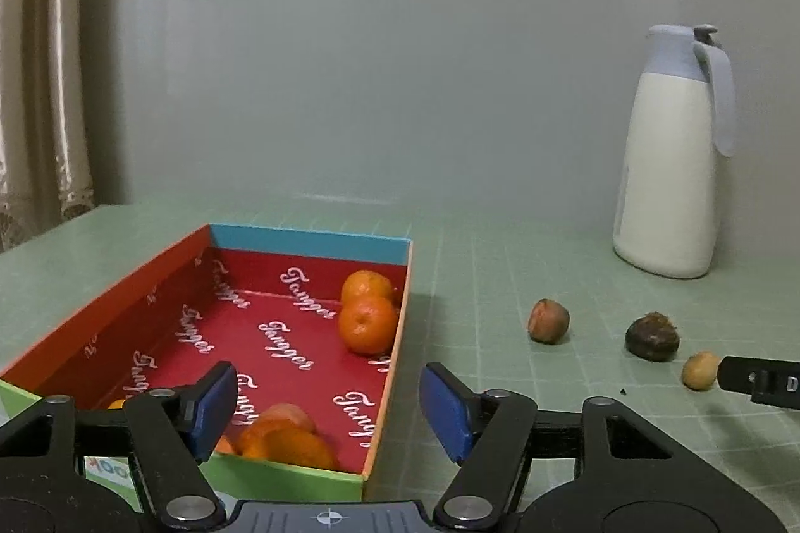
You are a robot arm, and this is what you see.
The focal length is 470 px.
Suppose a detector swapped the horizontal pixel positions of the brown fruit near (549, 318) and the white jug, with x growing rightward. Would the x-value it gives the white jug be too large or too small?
too small

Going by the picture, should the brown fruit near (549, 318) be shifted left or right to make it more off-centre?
right

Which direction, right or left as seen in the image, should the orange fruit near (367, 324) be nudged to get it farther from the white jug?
left

